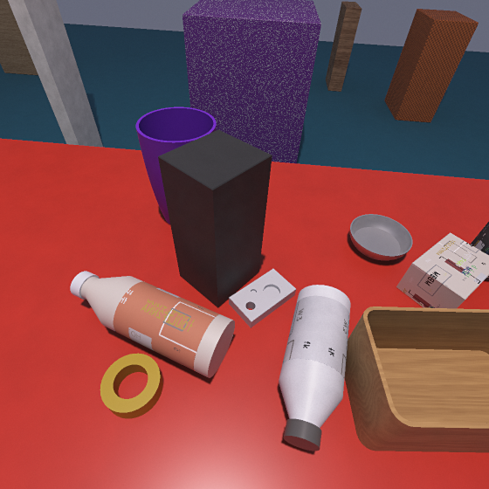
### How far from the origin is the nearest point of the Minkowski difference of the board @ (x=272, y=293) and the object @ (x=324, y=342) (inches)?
0.6

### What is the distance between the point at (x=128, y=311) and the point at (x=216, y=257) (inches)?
4.0

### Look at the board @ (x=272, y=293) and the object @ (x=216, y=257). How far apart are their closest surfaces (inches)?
0.2

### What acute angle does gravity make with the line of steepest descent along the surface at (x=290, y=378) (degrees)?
35

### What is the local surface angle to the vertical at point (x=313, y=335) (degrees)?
73

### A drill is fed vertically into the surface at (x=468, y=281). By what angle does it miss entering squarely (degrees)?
0

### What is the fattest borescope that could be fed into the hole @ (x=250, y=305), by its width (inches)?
0.4

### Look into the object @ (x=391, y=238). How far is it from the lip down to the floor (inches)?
0.7

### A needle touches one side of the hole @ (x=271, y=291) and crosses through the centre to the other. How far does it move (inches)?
0.8

